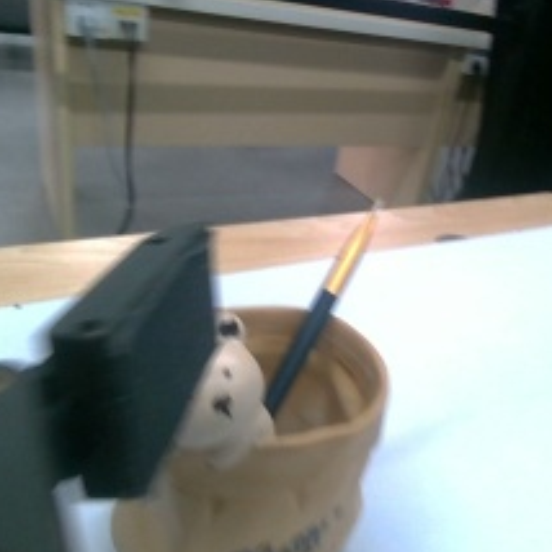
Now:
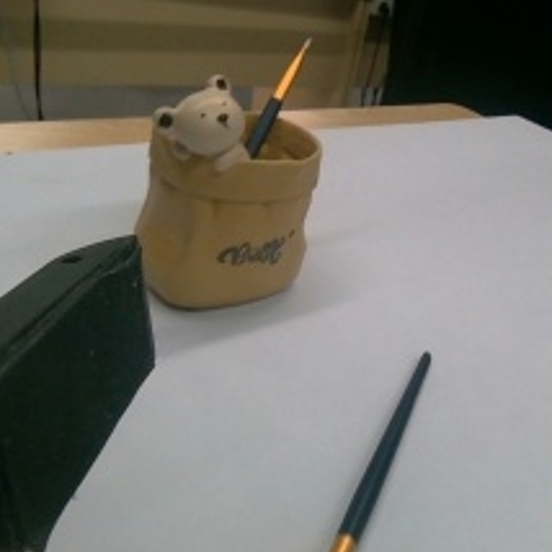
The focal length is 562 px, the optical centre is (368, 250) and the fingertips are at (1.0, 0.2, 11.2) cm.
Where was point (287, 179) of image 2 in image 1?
[330, 456]
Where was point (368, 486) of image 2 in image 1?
out of view
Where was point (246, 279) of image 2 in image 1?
out of view
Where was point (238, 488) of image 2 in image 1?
out of view
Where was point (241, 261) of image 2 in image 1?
out of view
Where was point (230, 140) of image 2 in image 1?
[236, 429]
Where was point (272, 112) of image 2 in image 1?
[317, 321]
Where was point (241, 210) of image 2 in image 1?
[256, 501]
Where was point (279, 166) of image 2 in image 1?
[317, 442]
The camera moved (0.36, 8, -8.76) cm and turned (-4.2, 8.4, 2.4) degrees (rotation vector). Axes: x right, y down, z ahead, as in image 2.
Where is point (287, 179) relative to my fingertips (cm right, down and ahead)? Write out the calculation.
Match in image 1: (330, 456)
Lens distortion: small
With the camera's turn undone = (330, 456) rotated by (4.2, -8.4, -2.4) degrees = (256, 417)
Shift in y = 417 - 179 = 238 px
Pixels from centre = 417 - 250 = 167 px
Depth = (focal length * move down - pixels from centre * move ahead) / shift = (562 * 8 - 167 * (-8.76)) / 238 = (4496 - (-1462.92)) / 238 = 5958.92 / 238 = 25.0 cm
Right of the camera = (x - centre x) * depth / focal length = (287 - 368) * 25.0 / 562 = -3.6 cm
Down from the camera = (y - centre y) * depth / focal length = (179 - 250) * 25.0 / 562 = -3.2 cm
Offset = (right, down, depth) - fingertips = (-3.6, -3.2, 25.0) - (1.0, 0.2, 11.2) = (-4.6, -3.4, 13.8) cm
Between the fingers? no
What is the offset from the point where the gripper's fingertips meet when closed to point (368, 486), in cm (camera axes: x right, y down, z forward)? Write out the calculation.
Match in image 1: out of view, so can't triangulate
Depth by eye ≈ 19.7 cm
Right of the camera = (x - centre x) * depth / focal length = (368 - 368) * 19.7 / 562 = 0.0 cm
Down from the camera = (y - centre y) * depth / focal length = (486 - 250) * 19.7 / 562 = 8.3 cm
Offset = (right, down, depth) - fingertips = (0.0, 8.3, 19.7) - (1.0, 0.2, 11.2) = (-1.0, 8.1, 8.5) cm
Between the fingers? no
